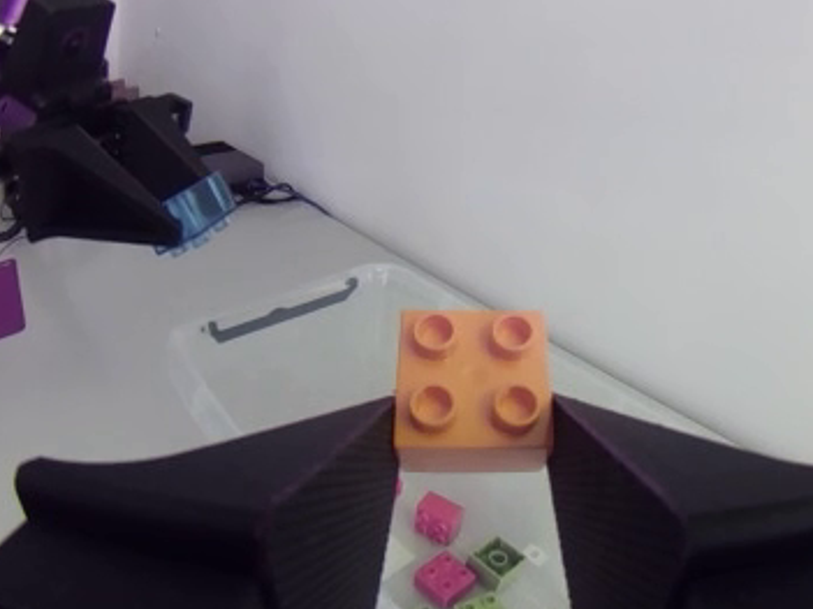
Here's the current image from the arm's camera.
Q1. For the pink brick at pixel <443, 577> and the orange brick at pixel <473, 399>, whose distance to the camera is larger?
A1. Of the pink brick at pixel <443, 577> and the orange brick at pixel <473, 399>, the one sitting further away is the pink brick.

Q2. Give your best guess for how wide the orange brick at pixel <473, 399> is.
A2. The true width of the orange brick at pixel <473, 399> is 3.0 centimeters.

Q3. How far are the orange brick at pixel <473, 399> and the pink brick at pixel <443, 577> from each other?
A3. The estimated distance from the pink brick at pixel <443, 577> to the orange brick at pixel <473, 399> is 28.9 centimeters.

